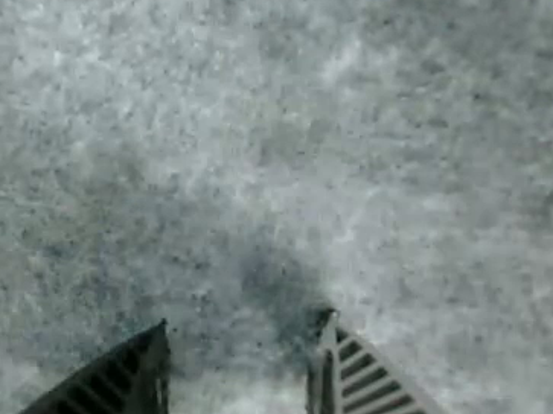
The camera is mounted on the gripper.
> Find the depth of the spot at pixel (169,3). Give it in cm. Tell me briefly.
Roughly 11.4 cm from the viewpoint.
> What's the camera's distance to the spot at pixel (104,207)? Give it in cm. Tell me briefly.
That's 11.5 cm.
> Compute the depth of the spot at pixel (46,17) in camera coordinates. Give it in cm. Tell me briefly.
Around 11.4 cm.
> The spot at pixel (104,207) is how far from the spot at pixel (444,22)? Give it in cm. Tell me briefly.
They're about 6.3 cm apart.
